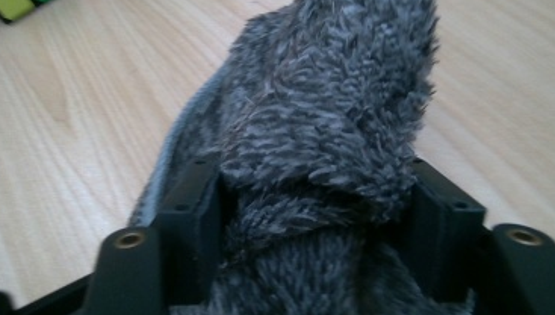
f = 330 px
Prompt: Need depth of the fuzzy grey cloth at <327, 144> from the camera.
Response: Close to 3.2 inches.

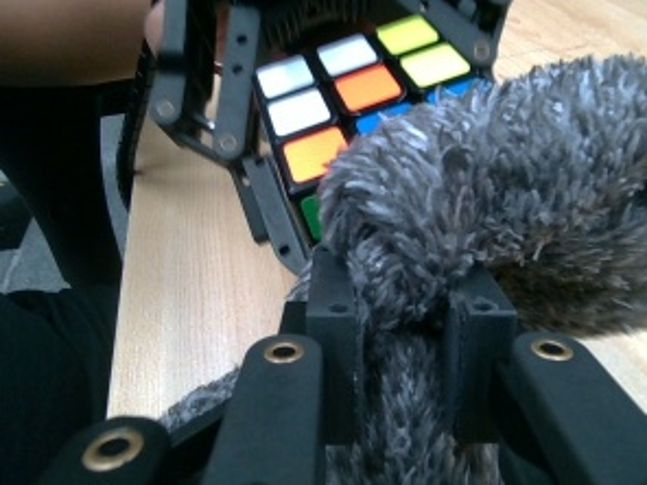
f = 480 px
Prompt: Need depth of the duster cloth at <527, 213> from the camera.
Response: Close to 3.2 inches.

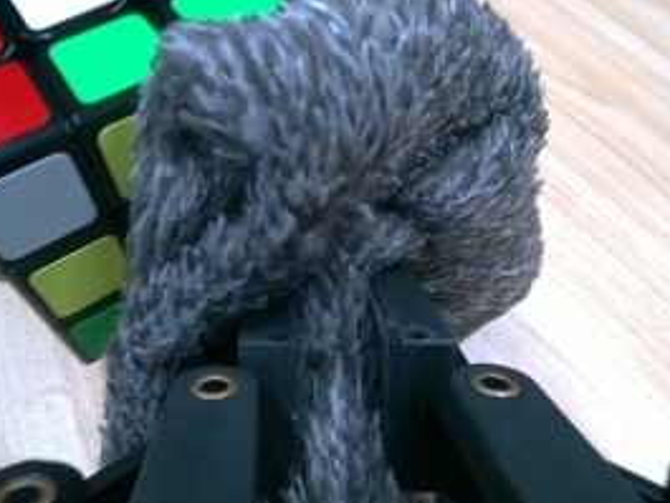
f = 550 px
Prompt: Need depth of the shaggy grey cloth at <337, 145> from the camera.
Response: Close to 2.9 inches.

